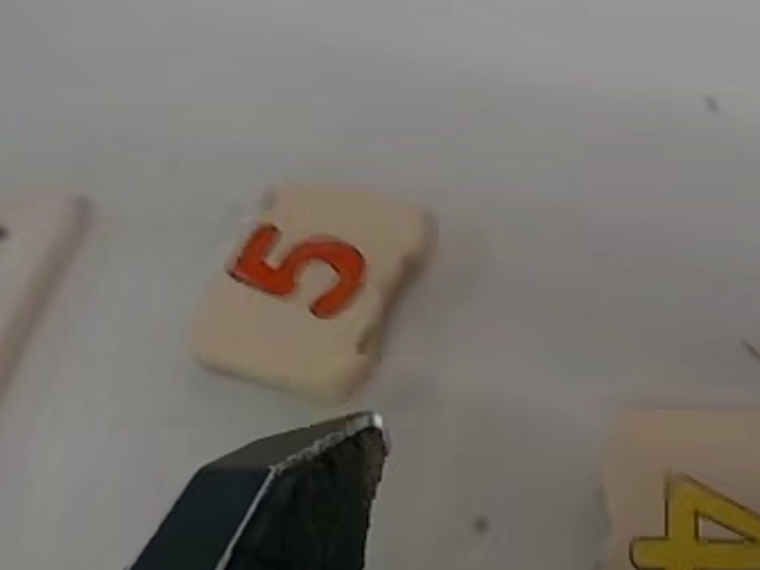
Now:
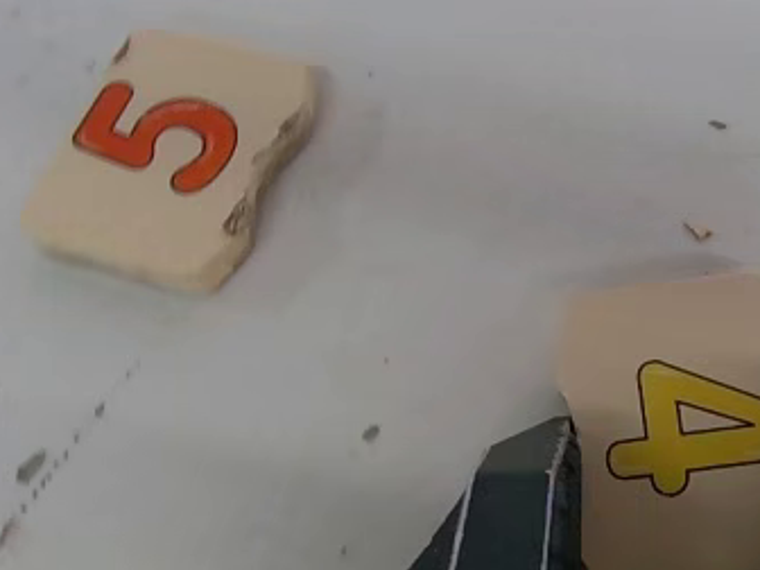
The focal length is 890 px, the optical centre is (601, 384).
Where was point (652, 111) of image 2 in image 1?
[714, 248]
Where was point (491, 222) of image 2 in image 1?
[579, 342]
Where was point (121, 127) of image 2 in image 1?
[269, 261]
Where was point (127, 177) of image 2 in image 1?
[273, 303]
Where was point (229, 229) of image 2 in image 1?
[360, 348]
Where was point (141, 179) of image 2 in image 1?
[285, 305]
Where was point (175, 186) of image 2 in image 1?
[314, 311]
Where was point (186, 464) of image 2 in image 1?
hidden
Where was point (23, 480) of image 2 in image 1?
hidden
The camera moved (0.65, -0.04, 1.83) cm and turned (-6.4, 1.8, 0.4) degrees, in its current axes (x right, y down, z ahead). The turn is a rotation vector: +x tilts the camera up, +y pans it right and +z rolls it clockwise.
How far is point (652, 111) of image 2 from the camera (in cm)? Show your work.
Same point in image 1: (714, 248)
Lens distortion: small
Without the rotation = (714, 248) rotated by (6.4, -1.8, -0.4) degrees = (687, 144)
Parallax in x = 687 - 652 = 35 px
Pixels from centre = 687 - 601 = 86 px
Depth = (focal length × move right - pixels from centre × move ahead) / parallax = (890 × 0.65 - 86 × 1.83) / 35 = (578.5 - 157.38) / 35 = 421.12 / 35 = 12.0 cm
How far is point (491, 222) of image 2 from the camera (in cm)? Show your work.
Same point in image 1: (579, 342)
Lens distortion: small
Without the rotation = (579, 342) rotated by (6.4, -1.8, -0.4) degrees = (550, 242)
Parallax in x = 550 - 491 = 59 px
Pixels from centre = 550 - 601 = -51 px
Depth = (focal length × move right - pixels from centre × move ahead) / parallax = (890 × 0.65 - (-51) × 1.83) / 59 = (578.5 - (-93.33)) / 59 = 671.83 / 59 = 11.4 cm
